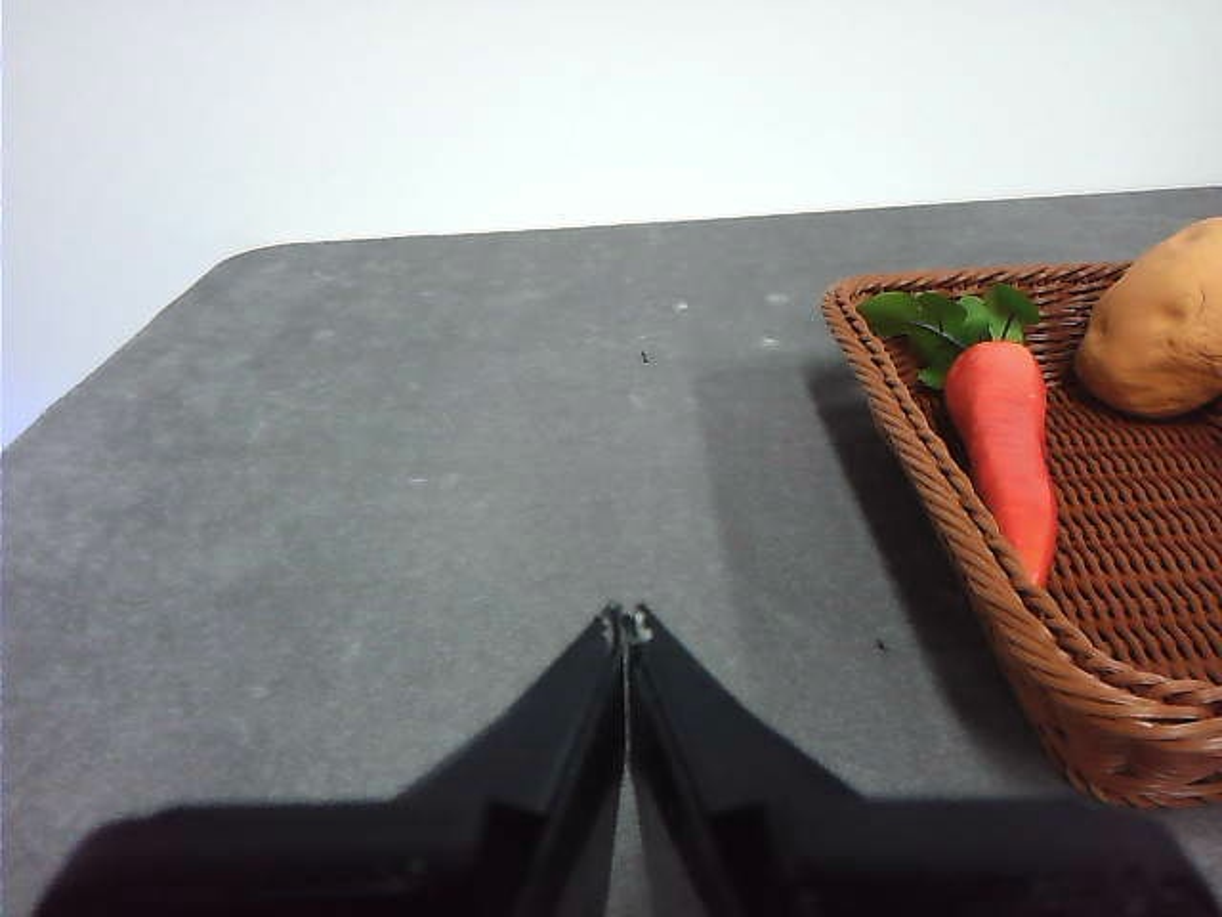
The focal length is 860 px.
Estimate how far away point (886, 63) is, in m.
0.68
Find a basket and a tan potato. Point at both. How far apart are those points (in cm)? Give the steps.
Basket: pixel (955, 497), depth ≈ 26.3 cm
Tan potato: pixel (1159, 321), depth ≈ 36.2 cm
Gap in the image plane ≈ 14.0 cm
Depth gap = 36.2 - 26.3 = 9.9 cm
Straight-line distance = sqrt(gap in the image plane^2 + depth gap^2) = sqrt(14.0^2 + 9.9^2) = 17.1 cm
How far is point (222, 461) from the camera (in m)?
0.43
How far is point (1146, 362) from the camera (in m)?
0.37
